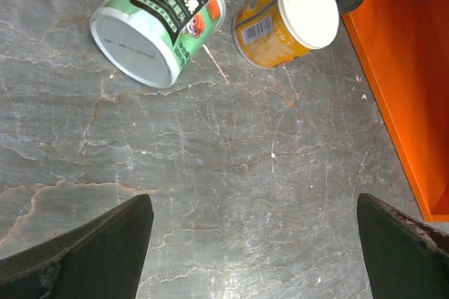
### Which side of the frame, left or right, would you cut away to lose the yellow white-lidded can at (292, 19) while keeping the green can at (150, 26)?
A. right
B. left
A

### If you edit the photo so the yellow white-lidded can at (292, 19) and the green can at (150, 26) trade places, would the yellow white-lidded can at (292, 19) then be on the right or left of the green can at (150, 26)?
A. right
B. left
B

